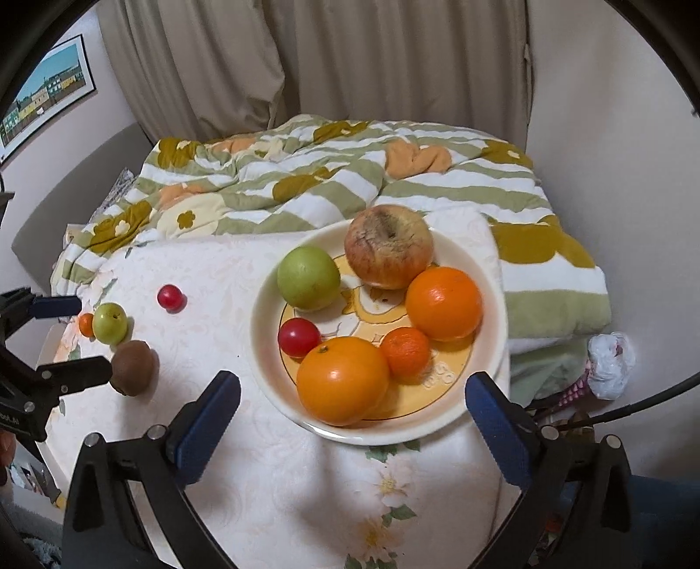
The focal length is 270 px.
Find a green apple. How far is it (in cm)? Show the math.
Pixel: (309, 278)
Endpoints: (288, 253), (329, 305)
Apparent size = sqrt((329 - 288)^2 + (305 - 253)^2) = 66 px
True size ≈ 5.3 cm
Distance = focal length * true size / apparent size = 270 * 5.3 / 66 = 21.7 cm
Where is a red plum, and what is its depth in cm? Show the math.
Pixel: (299, 337)
Endpoints: (281, 351), (312, 323)
Apparent size = sqrt((312 - 281)^2 + (351 - 323)^2) = 42 px
True size ≈ 3.2 cm
Distance = focal length * true size / apparent size = 270 * 3.2 / 42 = 20.6 cm
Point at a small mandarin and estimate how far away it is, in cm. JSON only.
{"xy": [405, 352], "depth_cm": 16.7}
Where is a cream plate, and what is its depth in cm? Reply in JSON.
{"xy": [490, 280], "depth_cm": 19.2}
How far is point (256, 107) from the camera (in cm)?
103.0
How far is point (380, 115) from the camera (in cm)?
109.5
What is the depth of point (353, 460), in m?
0.162
